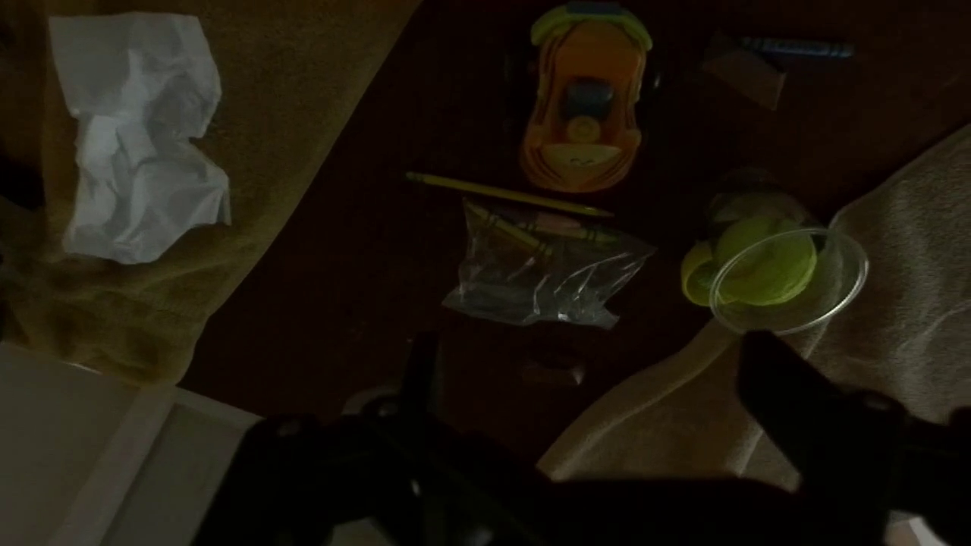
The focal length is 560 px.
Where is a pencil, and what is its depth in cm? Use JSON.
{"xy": [509, 196], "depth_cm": 44.0}
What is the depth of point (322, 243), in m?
0.490
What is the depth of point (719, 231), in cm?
39.5
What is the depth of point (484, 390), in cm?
61.4
